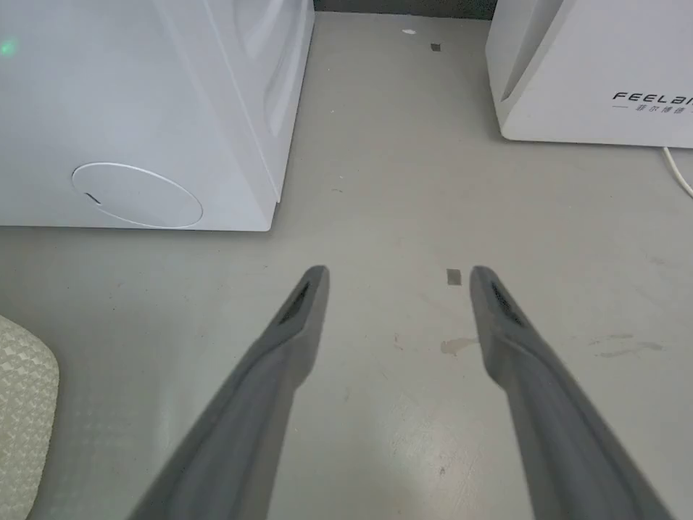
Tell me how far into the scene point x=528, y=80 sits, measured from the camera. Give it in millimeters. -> 396 mm.
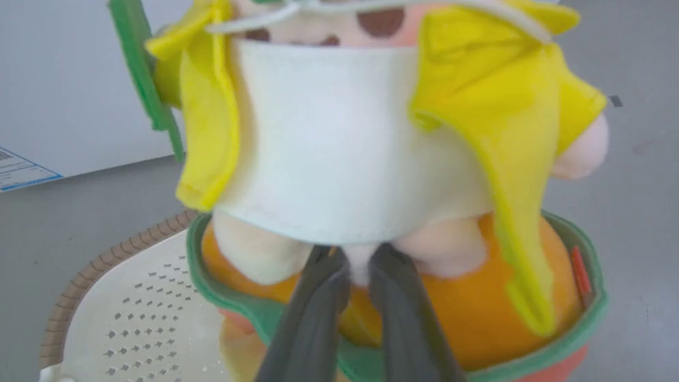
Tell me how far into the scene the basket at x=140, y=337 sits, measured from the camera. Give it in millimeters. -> 284 mm.
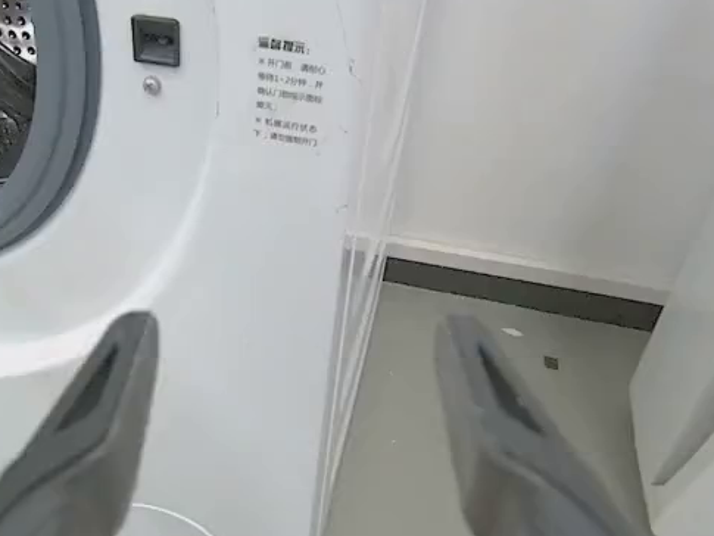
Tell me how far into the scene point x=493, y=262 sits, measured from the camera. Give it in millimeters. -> 975 mm.
